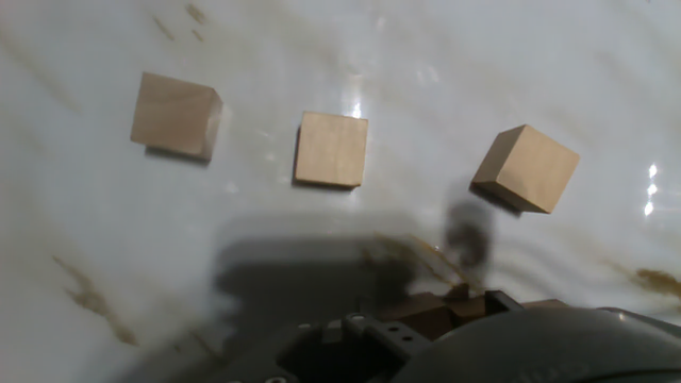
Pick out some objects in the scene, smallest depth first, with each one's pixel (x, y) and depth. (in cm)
1. wooden cube: [177, 116]; 20.2 cm
2. wooden cube: [331, 148]; 20.9 cm
3. wooden cube: [529, 170]; 21.7 cm

